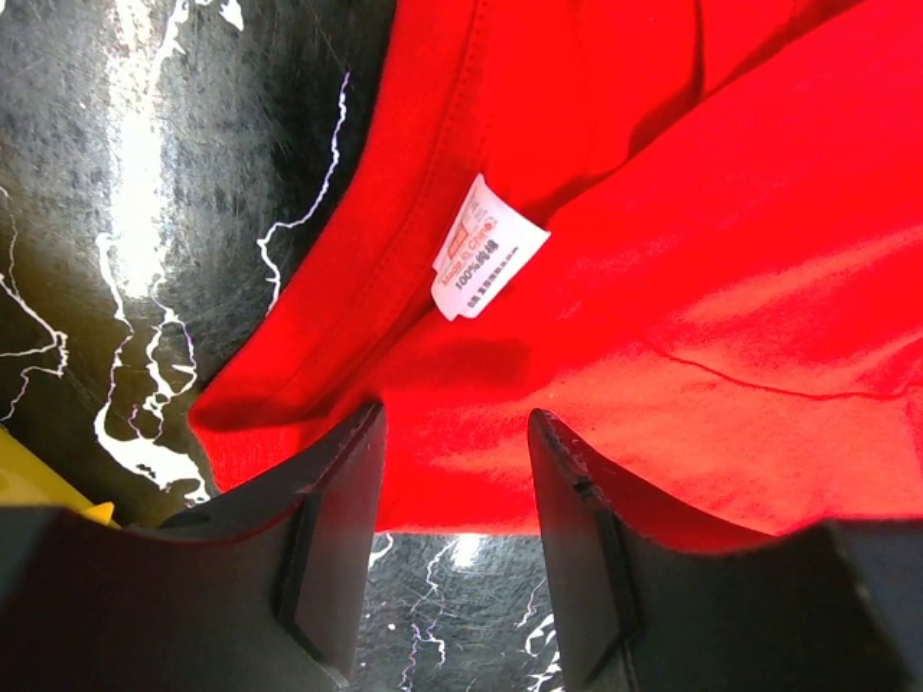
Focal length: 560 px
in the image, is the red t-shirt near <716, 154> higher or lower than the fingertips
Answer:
The red t-shirt near <716, 154> is higher in the image.
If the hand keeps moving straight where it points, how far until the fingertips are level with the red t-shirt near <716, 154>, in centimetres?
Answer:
4.1 cm forward.
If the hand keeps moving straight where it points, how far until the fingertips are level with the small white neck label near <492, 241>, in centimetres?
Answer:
1.6 cm forward.
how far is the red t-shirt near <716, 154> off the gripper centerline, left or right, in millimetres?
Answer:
Something like 62 mm to the right.
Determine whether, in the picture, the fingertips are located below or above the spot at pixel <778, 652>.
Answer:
In the picture, the fingertips are above the spot at pixel <778, 652>.
